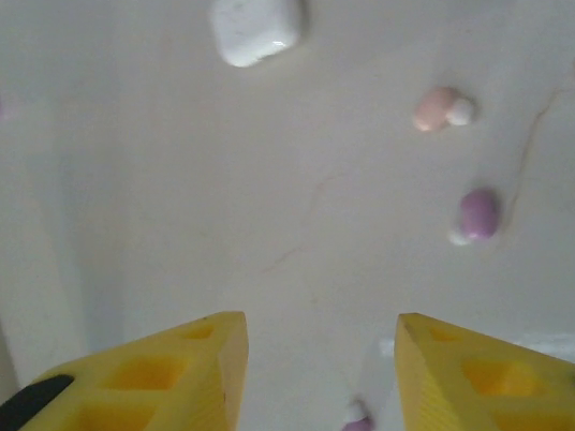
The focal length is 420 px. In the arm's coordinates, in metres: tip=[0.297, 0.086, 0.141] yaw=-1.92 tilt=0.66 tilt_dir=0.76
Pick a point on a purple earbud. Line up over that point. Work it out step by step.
Purple earbud: at (477, 213)
Going straight down, the gripper lands at: (471, 215)
Error right in the image: about 0.003 m
Error up in the image: about 0.001 m
Image right, in the arm's axes = (cos(yaw), sin(yaw)) = (cos(-1.92), sin(-1.92)) = (-0.342, -0.940)
Image up, in the arm's axes = (-sin(yaw), cos(yaw)) = (0.940, -0.342)
Move = error right * image right + error up * image up = 0.003 * (-0.342, -0.940) + 0.001 * (0.940, -0.342) = (0.000, -0.003) m
Target = tip + move = (0.297, 0.086) + (0.000, -0.003) = (0.297, 0.083) m
Length of the move = sqrt(0.000^2 + (-0.003)^2) = 0.003 m
Lined up already (within 0.02 m)? 0.003 < 0.02, so yes
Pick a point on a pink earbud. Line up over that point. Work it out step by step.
Pink earbud: at (436, 108)
Going straight down, the gripper lands at: (471, 215)
Error right in the image: about -0.020 m
Error up in the image: about 0.047 m
Image right, in the arm's axes = (cos(yaw), sin(yaw)) = (cos(-1.92), sin(-1.92)) = (-0.342, -0.940)
Image up, in the arm's axes = (-sin(yaw), cos(yaw)) = (0.940, -0.342)
Move = error right * image right + error up * image up = -0.020 * (-0.342, -0.940) + 0.047 * (0.940, -0.342) = (0.051, 0.003) m
Target = tip + move = (0.297, 0.086) + (0.051, 0.003) = (0.348, 0.089) m
Length of the move = sqrt(0.051^2 + 0.003^2) = 0.051 m
Lined up already (within 0.02 m)? 0.051 >= 0.02, so no
